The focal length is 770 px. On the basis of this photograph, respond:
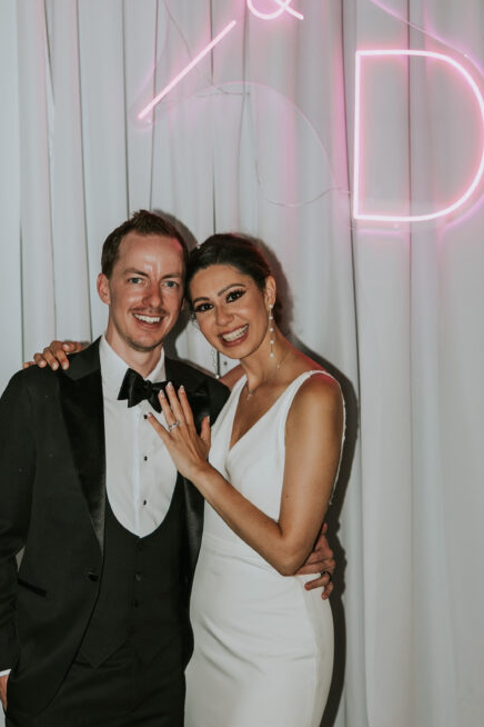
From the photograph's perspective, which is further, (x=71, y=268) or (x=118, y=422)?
(x=71, y=268)

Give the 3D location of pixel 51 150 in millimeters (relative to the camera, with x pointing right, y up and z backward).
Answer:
(-559, 624, -2193)

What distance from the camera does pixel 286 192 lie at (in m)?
2.28

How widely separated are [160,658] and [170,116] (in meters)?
1.46

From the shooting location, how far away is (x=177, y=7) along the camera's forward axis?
221cm

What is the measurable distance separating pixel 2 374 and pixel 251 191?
92 centimetres

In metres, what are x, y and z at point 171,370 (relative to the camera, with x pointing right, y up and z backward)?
(-0.18, -0.02, -1.99)

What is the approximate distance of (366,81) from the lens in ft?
7.36

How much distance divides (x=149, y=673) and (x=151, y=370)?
68cm

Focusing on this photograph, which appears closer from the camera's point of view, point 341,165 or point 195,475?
point 195,475

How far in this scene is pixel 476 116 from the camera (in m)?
2.29

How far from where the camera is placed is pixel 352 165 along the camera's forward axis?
7.64 feet

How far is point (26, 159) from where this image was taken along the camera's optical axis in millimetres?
2128

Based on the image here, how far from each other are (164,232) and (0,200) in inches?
26.9

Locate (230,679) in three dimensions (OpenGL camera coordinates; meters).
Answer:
(-0.03, -0.69, -1.78)

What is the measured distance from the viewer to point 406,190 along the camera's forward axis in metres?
2.30

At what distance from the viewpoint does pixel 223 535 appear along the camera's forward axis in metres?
1.83

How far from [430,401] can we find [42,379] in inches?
46.9

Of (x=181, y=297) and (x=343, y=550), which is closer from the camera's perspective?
(x=181, y=297)

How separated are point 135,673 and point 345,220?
1.35m

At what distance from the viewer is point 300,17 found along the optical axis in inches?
83.1
